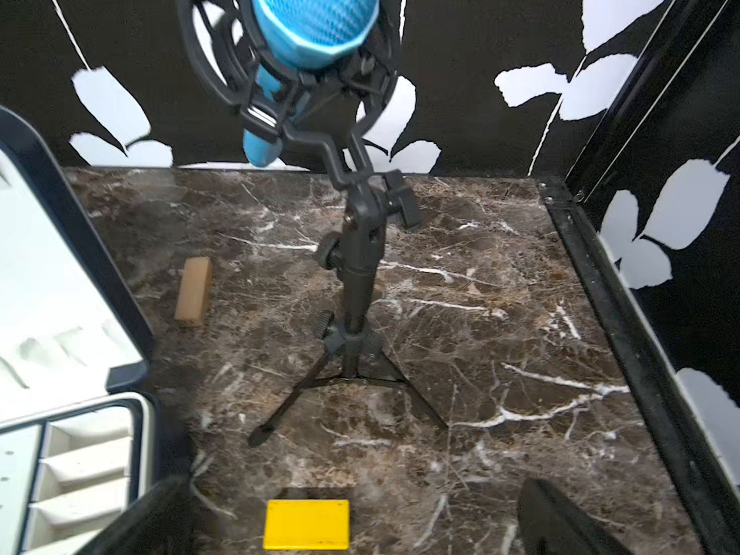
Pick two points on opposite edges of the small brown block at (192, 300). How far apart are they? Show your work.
Actual span ≈ 7.4 cm
Endpoints: (188, 324), (202, 257)
Span in the image = √((202 - 188)² + (324 - 257)²) = 68 px
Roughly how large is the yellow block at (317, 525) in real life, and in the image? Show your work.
Actual span ≈ 6.0 cm
Endpoints: (265, 525), (349, 525)
Span in the image = 349 - 265 = 84 px
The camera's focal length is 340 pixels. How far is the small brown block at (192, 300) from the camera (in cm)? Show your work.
Depth = focal length × actual span / span in the image = 340 × 7.4 / 68 = 37.0 cm
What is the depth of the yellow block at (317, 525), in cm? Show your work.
Depth = focal length × actual span / span in the image = 340 × 6.0 / 84 = 24.3 cm
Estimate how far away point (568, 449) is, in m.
0.286
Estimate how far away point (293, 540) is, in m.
0.237
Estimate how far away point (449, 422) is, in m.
0.297
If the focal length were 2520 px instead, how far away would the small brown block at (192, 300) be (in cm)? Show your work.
Depth = focal length × actual span / span in the image = 2520 × 7.4 / 68 = 274.2 cm
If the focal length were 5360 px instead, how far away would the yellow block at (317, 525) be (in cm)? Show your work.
Depth = focal length × actual span / span in the image = 5360 × 6.0 / 84 = 382.9 cm
